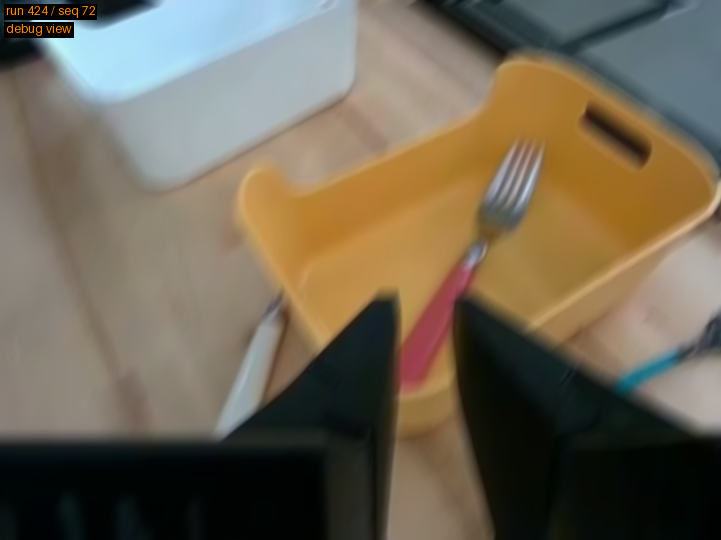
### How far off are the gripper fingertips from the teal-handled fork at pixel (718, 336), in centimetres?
23.9

